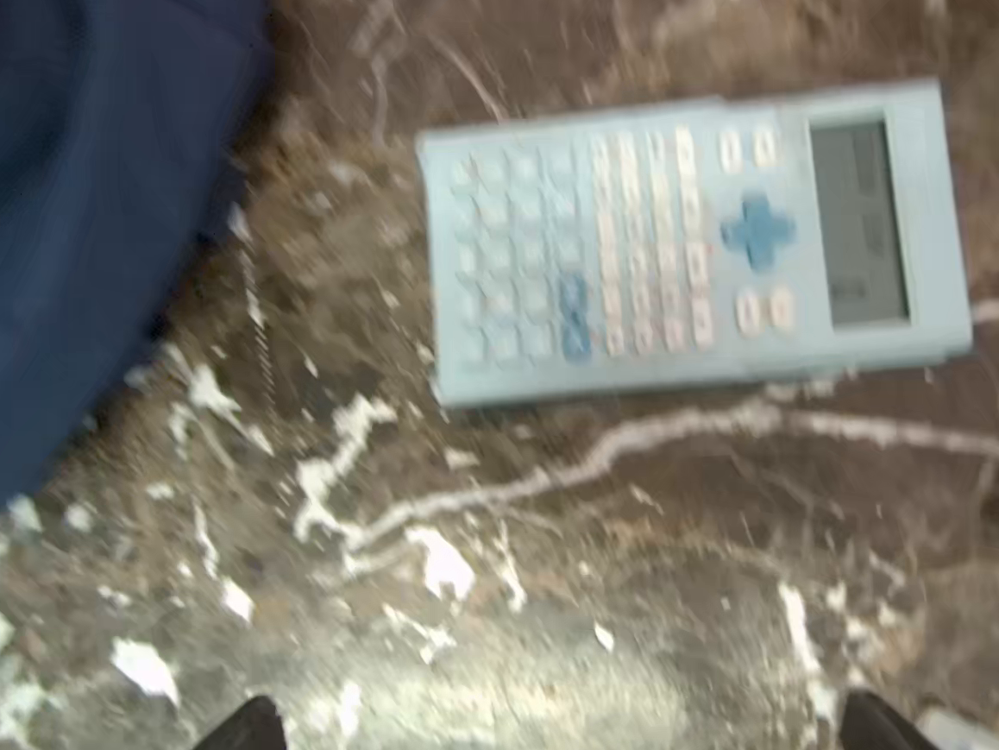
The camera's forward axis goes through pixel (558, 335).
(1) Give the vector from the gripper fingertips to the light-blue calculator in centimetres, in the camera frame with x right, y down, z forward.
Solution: (4.0, -8.0, 8.2)
